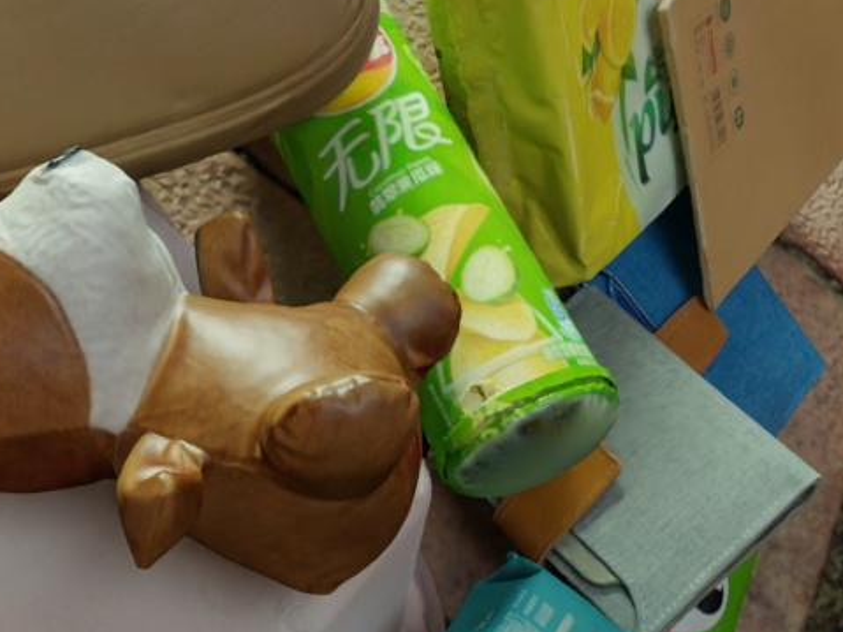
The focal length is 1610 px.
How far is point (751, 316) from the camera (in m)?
0.731
